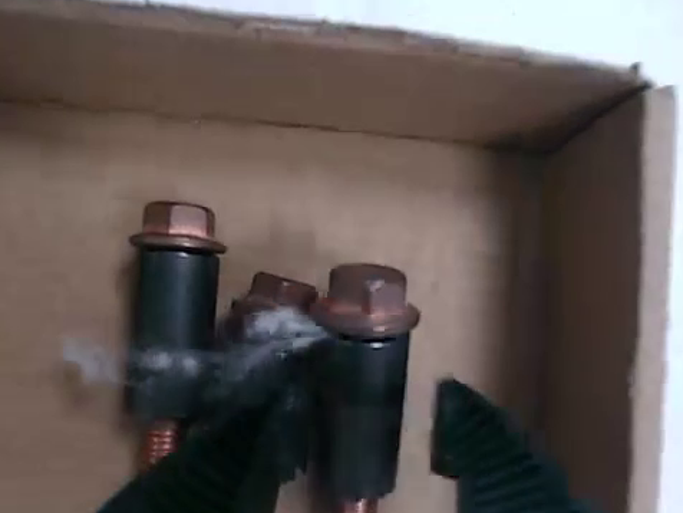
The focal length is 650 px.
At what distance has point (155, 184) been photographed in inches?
6.12

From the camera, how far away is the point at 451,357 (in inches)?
6.04

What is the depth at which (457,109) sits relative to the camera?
142mm

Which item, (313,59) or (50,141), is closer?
(313,59)

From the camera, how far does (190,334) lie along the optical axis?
138 millimetres

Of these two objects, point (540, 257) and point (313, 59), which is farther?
point (540, 257)

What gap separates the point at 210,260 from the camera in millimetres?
142

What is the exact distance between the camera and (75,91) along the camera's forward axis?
0.486 feet

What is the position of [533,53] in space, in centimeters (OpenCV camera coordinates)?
(3.5, -3.7, 12.1)

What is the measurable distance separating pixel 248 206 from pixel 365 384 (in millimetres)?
57

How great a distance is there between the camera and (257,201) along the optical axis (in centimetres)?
15.6

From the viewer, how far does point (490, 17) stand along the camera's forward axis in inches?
6.48

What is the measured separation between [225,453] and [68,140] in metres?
0.09

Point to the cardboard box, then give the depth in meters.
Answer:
(312,69), 0.130 meters

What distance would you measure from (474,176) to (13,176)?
0.356ft

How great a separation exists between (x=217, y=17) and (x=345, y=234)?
0.06 metres

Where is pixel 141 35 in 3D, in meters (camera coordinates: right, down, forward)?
(-0.037, -0.041, 0.125)
